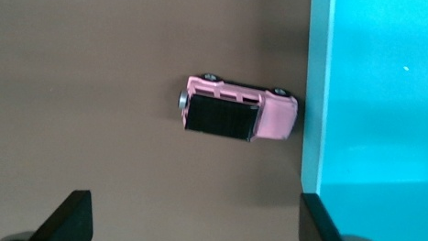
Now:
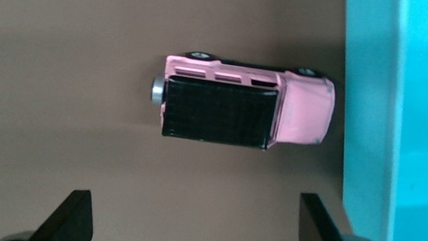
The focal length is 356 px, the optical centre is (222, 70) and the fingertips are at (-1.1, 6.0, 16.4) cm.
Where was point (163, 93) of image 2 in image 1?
[186, 102]
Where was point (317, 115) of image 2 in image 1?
[284, 121]
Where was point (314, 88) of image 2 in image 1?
[283, 104]
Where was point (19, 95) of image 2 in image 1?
[86, 96]
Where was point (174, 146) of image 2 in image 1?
[189, 135]
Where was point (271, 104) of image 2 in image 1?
[254, 114]
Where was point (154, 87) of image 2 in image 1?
[180, 98]
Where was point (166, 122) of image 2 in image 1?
[187, 121]
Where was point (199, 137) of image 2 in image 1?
[207, 132]
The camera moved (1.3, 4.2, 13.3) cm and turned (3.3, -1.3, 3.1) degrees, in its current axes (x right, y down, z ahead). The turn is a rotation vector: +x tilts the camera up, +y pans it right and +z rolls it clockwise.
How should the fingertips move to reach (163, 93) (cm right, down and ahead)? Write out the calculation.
Match in image 1: (186, 102)
Lens distortion: small
With the camera's turn undone = (186, 102) rotated by (-3.3, 1.3, -3.1) degrees = (196, 124)
Parallax in x = 196 - 163 = 33 px
Pixels from centre = 196 - 222 = -26 px
Depth = (focal length * move right - pixels from centre * move ahead) / parallax = (356 * 1.3 - (-26) * 13.3) / 33 = (462.8 - (-345.8)) / 33 = 808.6 / 33 = 24.5 cm
Right of the camera = (x - centre x) * depth / focal length = (163 - 222) * 24.5 / 356 = -4.1 cm
Down from the camera = (y - centre y) * depth / focal length = (93 - 70) * 24.5 / 356 = 1.6 cm
From the fingertips = (right, down, depth) - fingertips = (-4.1, 1.6, 24.5) - (-1.1, 6.0, 16.4) = (-3.0, -4.4, 8.1) cm
If I closed now, would that point be between the fingertips? no
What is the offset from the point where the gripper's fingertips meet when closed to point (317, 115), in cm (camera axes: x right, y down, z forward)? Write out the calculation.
Match in image 1: (284, 121)
Lens distortion: small
With the camera's turn undone = (284, 121) rotated by (-3.3, 1.3, -3.1) degrees = (296, 139)
Parallax in y = 139 - 115 = 24 px
Pixels from centre = 139 - 70 = 69 px
Depth = (focal length * move down - pixels from centre * move ahead) / parallax = (356 * 4.2 - 69 * 13.3) / 24 = (1495.2 - 917.7) / 24 = 577.5 / 24 = 24.1 cm
Right of the camera = (x - centre x) * depth / focal length = (317 - 222) * 24.1 / 356 = 6.4 cm
Down from the camera = (y - centre y) * depth / focal length = (115 - 70) * 24.1 / 356 = 3.0 cm
From the fingertips = (right, down, depth) - fingertips = (6.4, 3.0, 24.1) - (-1.1, 6.0, 16.4) = (7.5, -3.0, 7.7) cm
If I closed now, would that point be between the fingertips? no
